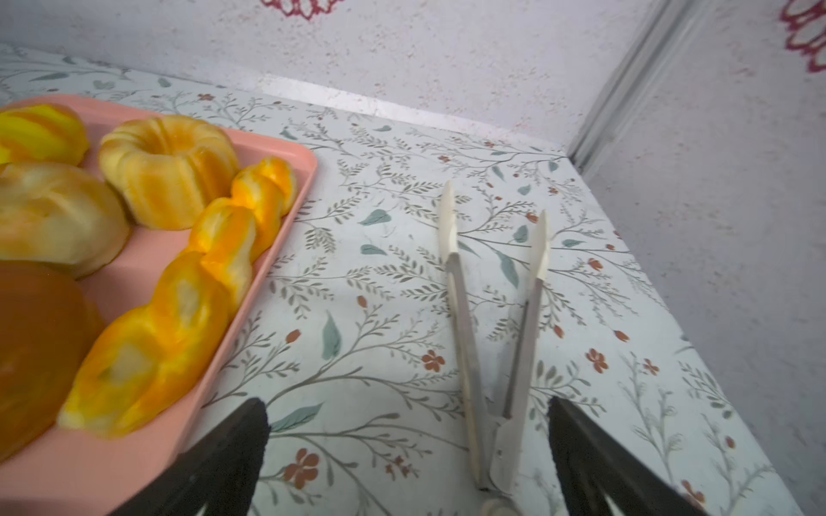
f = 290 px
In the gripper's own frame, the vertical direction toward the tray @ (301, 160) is up.
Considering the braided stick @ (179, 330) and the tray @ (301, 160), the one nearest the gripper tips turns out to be the braided stick.
